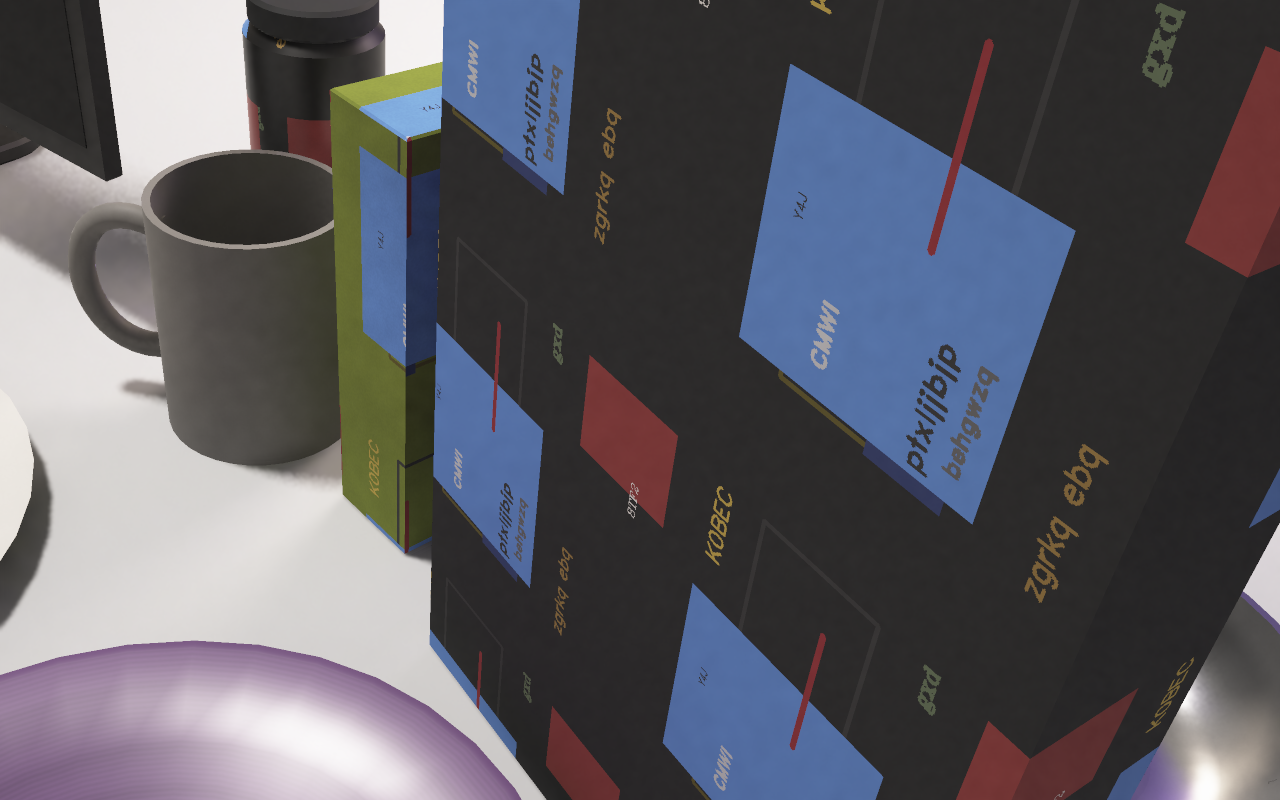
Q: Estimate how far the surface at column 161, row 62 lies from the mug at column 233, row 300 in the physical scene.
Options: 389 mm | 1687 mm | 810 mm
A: 389 mm
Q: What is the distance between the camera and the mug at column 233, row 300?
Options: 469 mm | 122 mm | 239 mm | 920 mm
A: 469 mm
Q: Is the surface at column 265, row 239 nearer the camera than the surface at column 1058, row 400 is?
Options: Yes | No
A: No
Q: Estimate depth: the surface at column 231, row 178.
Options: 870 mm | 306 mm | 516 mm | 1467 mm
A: 516 mm
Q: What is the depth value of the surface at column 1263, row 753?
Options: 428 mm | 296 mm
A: 428 mm
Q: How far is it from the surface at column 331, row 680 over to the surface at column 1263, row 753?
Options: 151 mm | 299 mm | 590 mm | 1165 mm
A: 299 mm
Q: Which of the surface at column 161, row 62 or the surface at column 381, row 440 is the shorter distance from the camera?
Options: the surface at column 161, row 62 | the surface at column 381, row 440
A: the surface at column 381, row 440
